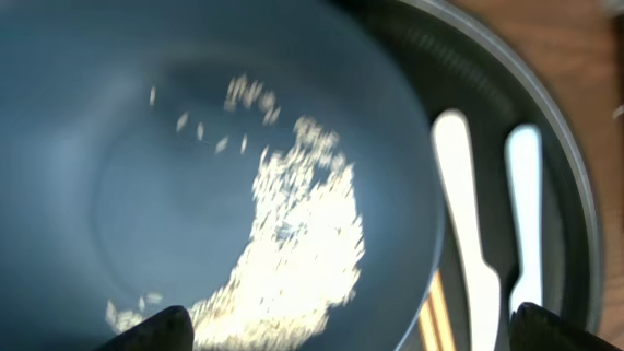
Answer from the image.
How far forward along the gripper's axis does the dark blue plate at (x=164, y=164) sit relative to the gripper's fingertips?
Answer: About 0.091 m, forward only.
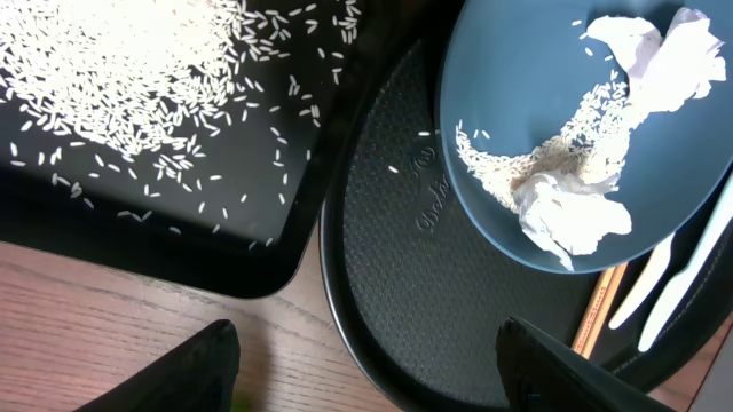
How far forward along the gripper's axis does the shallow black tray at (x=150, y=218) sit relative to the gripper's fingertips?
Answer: About 0.113 m, forward only.
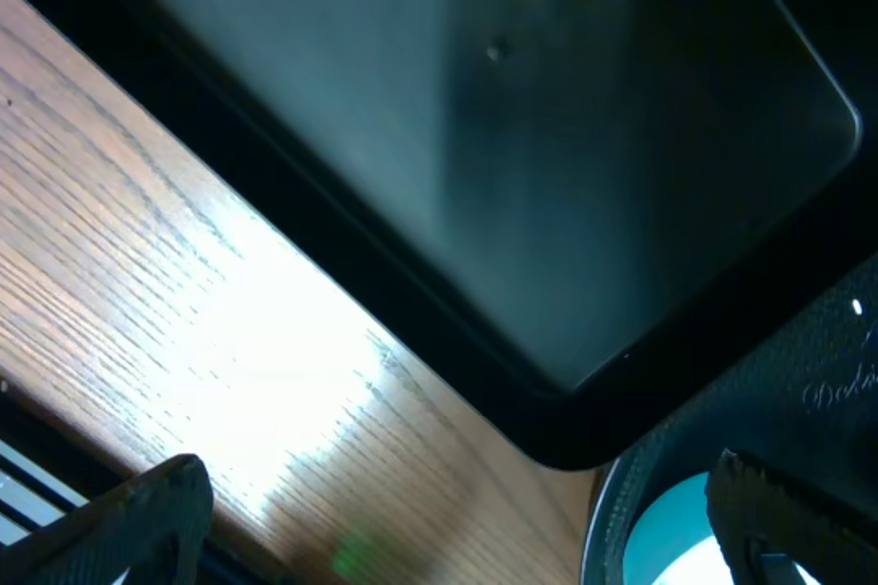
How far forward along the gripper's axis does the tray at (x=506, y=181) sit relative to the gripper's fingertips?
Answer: About 0.132 m, forward only.
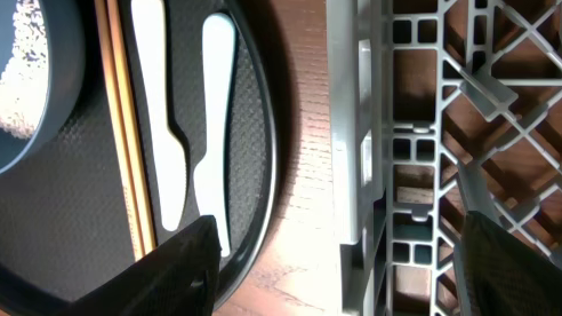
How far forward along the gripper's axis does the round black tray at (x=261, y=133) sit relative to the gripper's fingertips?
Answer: About 0.142 m, forward only.
